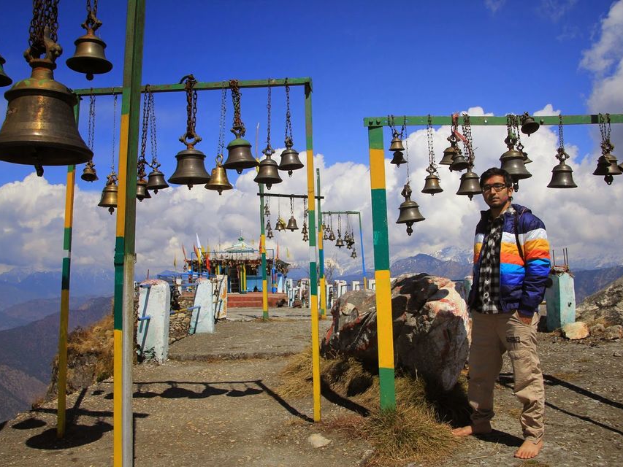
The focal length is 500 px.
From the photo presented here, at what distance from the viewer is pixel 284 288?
40505 millimetres

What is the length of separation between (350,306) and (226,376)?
2.58 metres

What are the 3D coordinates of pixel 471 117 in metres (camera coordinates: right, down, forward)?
(1.89, -1.37, 5.94)

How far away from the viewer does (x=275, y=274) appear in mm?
39006

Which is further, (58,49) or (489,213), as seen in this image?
(489,213)

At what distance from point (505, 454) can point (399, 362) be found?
1.98 m

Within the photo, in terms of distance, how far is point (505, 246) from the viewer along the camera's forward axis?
433 centimetres

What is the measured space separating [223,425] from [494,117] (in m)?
4.80

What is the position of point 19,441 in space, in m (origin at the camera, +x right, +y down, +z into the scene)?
(-3.09, 2.20, 5.33)

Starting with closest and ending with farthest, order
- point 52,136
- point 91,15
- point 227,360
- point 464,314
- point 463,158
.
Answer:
1. point 52,136
2. point 91,15
3. point 464,314
4. point 463,158
5. point 227,360

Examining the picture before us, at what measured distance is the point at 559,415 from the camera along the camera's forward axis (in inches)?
211

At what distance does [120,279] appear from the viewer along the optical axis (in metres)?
3.54

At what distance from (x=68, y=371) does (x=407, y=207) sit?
340 inches

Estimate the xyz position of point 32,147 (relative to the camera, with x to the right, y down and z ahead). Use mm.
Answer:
(-2046, -634, 3698)

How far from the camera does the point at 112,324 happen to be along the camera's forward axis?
40.4 ft

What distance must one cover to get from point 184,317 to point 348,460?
31.9ft

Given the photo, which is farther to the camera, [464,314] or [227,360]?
[227,360]

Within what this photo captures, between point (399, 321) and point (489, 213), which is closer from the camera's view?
point (489, 213)

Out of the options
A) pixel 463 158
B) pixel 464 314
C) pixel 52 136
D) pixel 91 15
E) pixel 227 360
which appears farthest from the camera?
pixel 227 360

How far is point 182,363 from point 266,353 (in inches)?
66.3

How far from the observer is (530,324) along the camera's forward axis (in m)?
4.17

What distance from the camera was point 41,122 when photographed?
345 centimetres

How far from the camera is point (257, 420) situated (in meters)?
5.83
